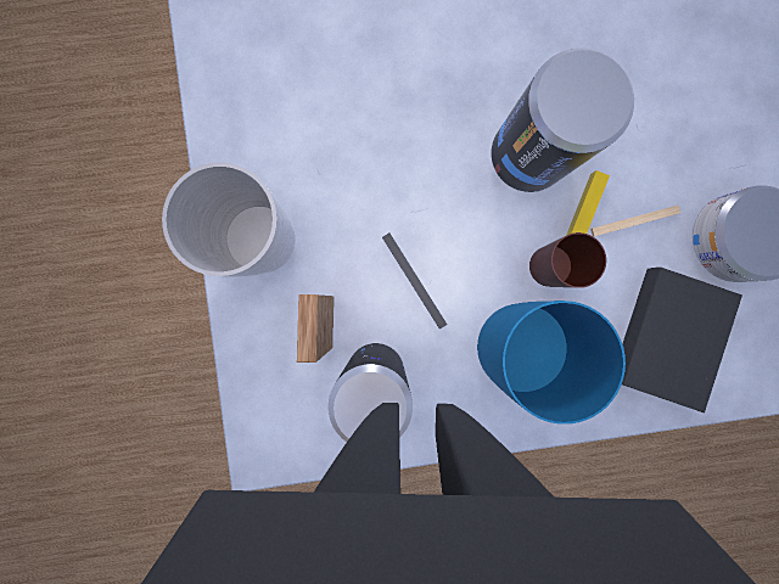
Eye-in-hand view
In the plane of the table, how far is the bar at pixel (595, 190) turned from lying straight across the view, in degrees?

68

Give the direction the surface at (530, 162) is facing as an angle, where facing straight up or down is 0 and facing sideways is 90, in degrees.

90

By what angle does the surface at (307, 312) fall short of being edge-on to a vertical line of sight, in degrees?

90

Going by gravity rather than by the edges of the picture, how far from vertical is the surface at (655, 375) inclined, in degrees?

90

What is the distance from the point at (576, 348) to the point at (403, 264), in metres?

0.173

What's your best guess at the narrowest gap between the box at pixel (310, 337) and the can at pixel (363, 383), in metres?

0.020

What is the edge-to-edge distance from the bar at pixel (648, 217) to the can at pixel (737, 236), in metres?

0.015

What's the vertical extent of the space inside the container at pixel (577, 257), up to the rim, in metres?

0.055

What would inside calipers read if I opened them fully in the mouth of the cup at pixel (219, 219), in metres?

0.075

